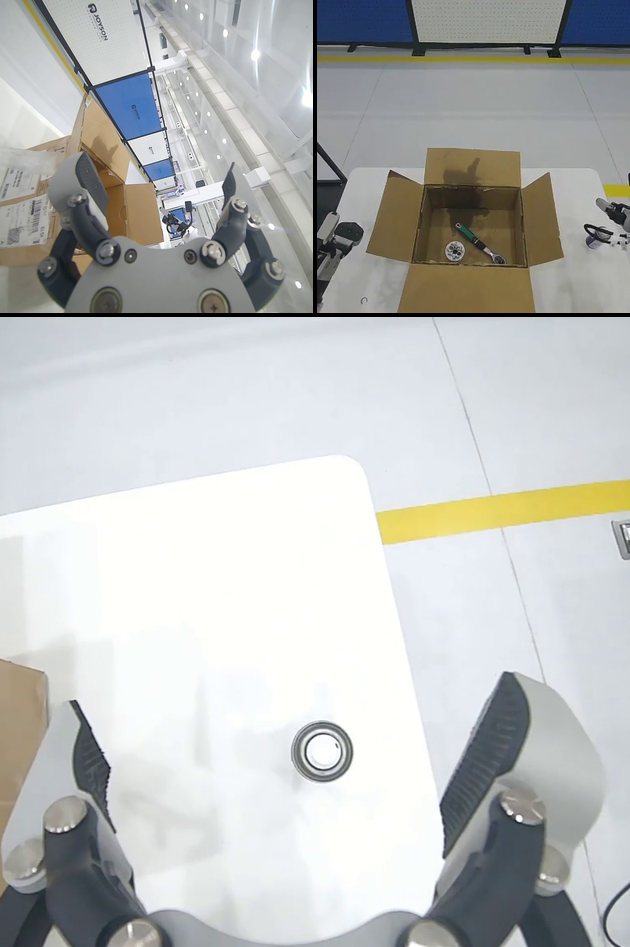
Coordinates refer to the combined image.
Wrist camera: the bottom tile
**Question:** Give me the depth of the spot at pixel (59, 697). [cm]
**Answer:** 36.8cm.

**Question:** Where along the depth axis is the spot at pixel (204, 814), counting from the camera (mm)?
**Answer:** 347mm.

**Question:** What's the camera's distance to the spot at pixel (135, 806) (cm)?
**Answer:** 34.7cm.

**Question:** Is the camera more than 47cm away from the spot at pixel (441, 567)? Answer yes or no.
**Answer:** Yes.

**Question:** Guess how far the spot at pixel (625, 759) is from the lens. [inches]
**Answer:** 38.1in.

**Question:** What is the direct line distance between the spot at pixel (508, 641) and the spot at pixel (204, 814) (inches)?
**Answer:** 36.5in.

